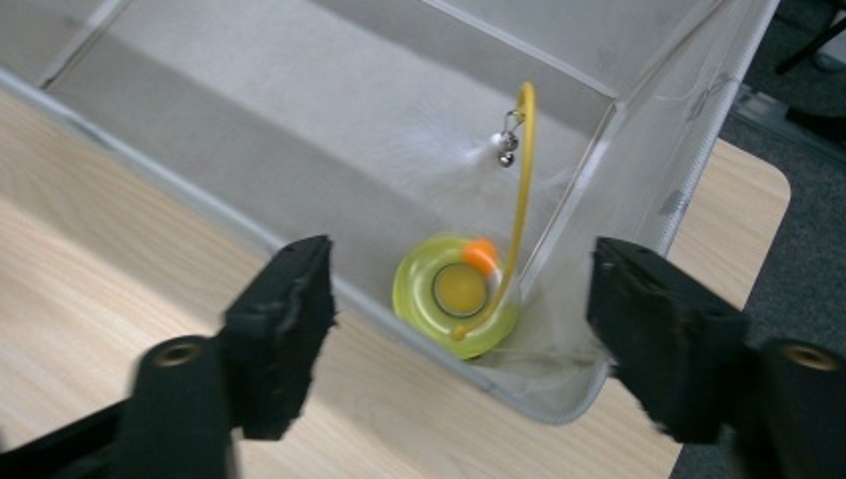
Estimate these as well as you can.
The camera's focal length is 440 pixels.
What would you say the width of the yellow disc located at 459,288 is? [metres] Round it.
Answer: The yellow disc located at 459,288: about 0.04 metres.
Could you work out the distance between the yellow disc located at 459,288 and the thin yellow rod located at 461,330? [metres] Round it.
Answer: Roughly 0.03 metres in a straight line.
For this image, determine the depth of the thin yellow rod. [metres] Round it.
Answer: 0.29 metres or so.
the depth at the yellow disc located at 459,288? [metres] Round it.
Answer: It's roughly 0.30 metres from the lens.
